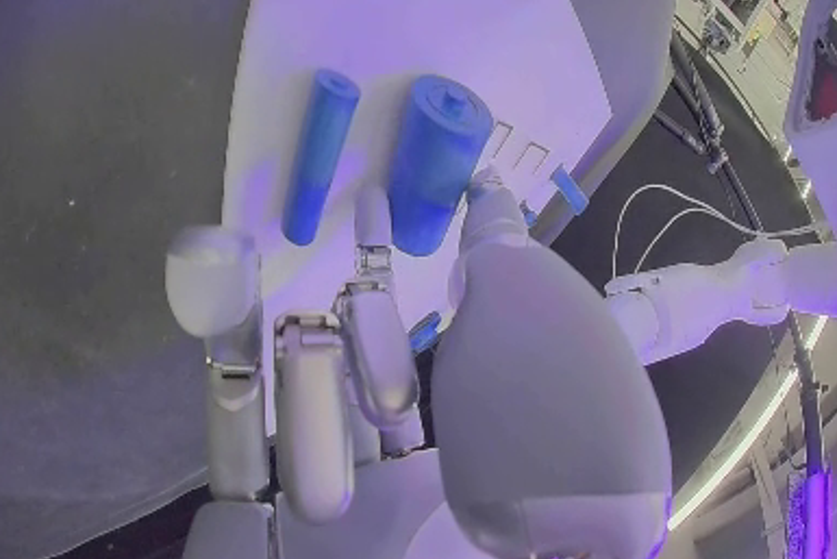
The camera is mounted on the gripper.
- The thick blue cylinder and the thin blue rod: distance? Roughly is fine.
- Around 4 cm.
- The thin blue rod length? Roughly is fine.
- Around 5 cm.
